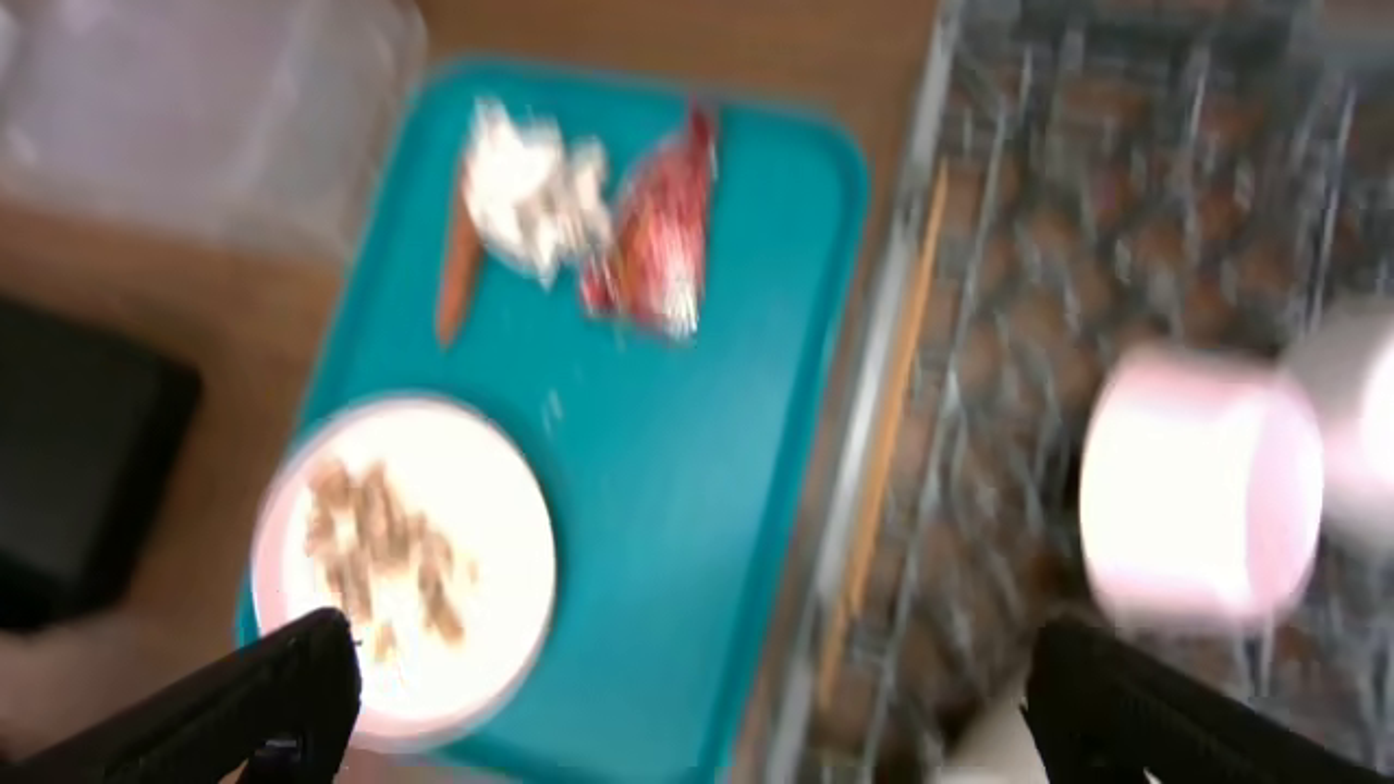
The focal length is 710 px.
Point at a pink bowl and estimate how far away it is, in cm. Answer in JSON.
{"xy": [1199, 480], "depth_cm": 25.6}
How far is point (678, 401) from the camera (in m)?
0.409
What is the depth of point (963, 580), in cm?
36.2
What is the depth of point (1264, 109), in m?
0.361
